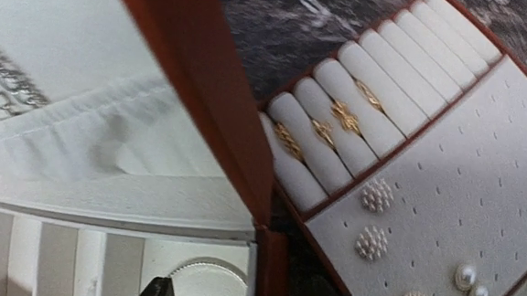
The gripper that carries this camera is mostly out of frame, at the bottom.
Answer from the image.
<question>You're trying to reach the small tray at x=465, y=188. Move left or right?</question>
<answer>right</answer>
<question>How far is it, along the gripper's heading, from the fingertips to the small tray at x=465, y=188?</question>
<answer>31 millimeters</answer>
